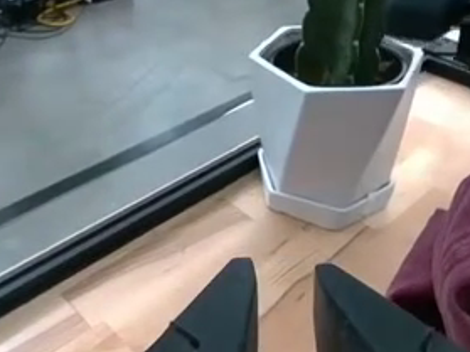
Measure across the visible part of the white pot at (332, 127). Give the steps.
Physical size ≈ 12.4 cm
Edge pixels: (258, 121), (400, 139)
Size in the image = √((400 - 258)² + (139 - 121)²) = 143 px
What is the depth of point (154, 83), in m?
2.66
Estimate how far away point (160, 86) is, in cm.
262.9
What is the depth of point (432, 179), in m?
0.57
